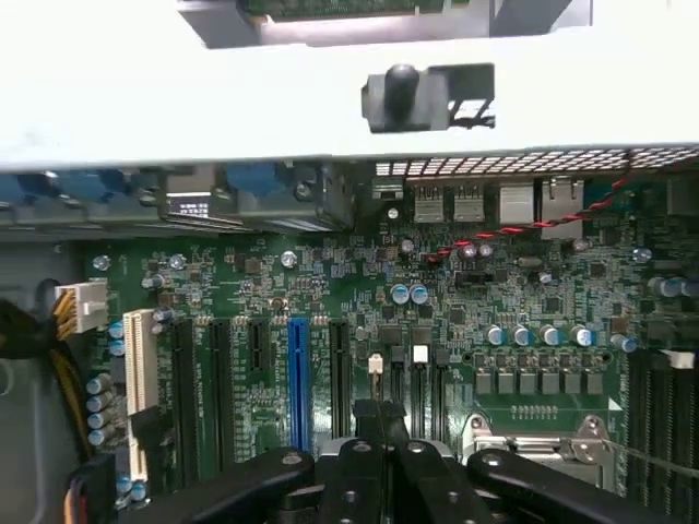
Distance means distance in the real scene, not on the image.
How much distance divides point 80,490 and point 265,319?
121 mm

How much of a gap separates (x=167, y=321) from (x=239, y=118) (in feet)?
0.586

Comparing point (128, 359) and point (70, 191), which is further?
point (128, 359)

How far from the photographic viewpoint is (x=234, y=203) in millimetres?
108

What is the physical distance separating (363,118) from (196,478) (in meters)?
0.225

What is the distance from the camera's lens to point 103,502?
21.6 cm

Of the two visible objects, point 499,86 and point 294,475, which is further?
point 294,475

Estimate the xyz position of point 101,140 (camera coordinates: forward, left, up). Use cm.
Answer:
(6.5, 3.8, 1.9)

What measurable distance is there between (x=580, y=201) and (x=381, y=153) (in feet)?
0.482

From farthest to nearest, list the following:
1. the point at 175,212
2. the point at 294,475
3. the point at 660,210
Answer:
the point at 660,210 → the point at 175,212 → the point at 294,475

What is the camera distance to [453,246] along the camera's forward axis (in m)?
0.208

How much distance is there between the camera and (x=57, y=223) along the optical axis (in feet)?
0.372

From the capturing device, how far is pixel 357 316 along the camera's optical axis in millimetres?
216

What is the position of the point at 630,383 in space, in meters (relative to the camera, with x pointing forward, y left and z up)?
(0.206, -0.136, -0.056)

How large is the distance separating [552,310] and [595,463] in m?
0.077

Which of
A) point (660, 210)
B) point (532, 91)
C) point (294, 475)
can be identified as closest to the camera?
point (532, 91)

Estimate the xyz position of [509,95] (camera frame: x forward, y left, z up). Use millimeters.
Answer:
(61, -23, 25)

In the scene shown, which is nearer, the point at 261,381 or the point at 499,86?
the point at 499,86

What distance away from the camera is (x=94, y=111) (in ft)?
0.214

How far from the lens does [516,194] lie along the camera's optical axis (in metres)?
0.180

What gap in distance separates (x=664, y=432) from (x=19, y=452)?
0.989 feet

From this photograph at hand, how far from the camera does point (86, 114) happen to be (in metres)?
0.065

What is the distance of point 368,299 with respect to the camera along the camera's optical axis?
215 millimetres
